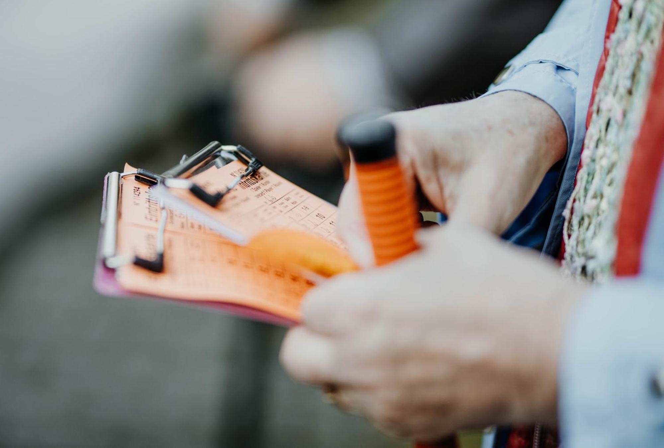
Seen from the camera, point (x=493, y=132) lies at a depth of 46 cm.
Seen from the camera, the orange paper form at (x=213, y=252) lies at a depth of 42 cm.
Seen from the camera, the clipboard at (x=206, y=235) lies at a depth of 43 cm.
